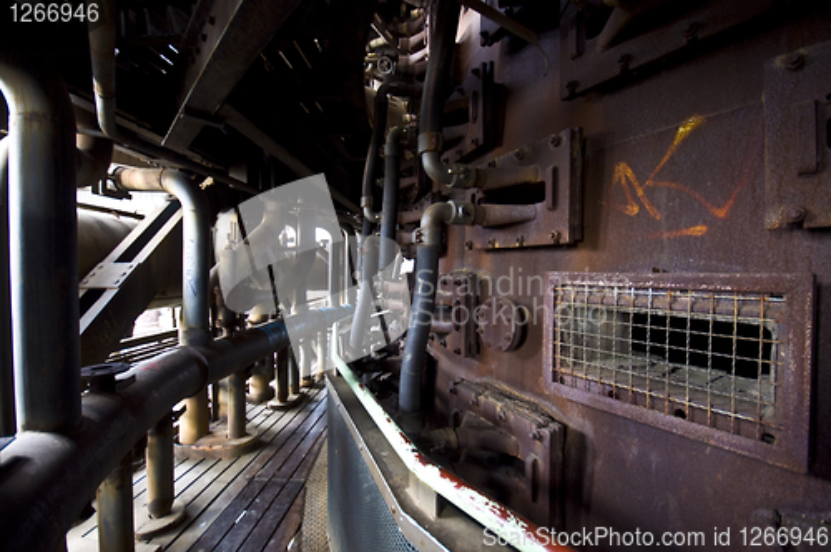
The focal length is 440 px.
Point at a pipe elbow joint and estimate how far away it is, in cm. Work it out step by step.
Location: (447, 172)
Opposite edges: (421, 157), (474, 182)
Span in pixels = √((474 − 421)² + (182 − 157)²) = 59 px
Actual span ≈ 23.1 cm
Distance from the camera = focal length × actual span ÷ span in pixels = 440 × 23.1 ÷ 59 = 172.3 cm
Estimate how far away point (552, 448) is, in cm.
149.4
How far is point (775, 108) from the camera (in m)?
1.083
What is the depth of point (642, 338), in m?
1.667
